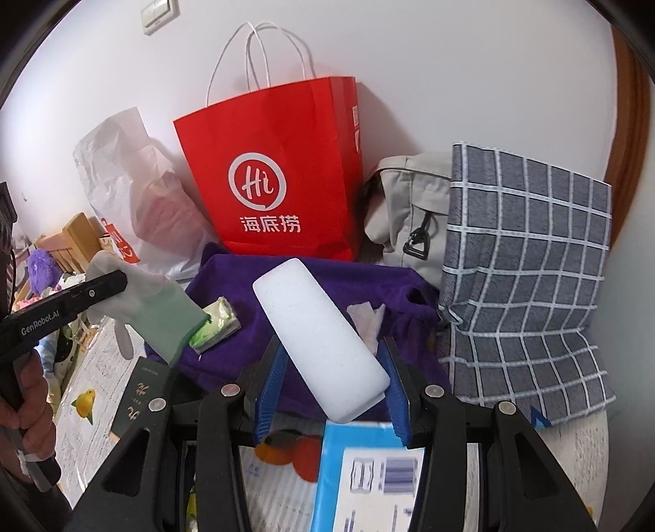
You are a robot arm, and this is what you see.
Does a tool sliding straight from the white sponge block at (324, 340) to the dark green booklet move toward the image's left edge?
Yes
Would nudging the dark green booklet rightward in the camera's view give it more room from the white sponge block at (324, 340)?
No
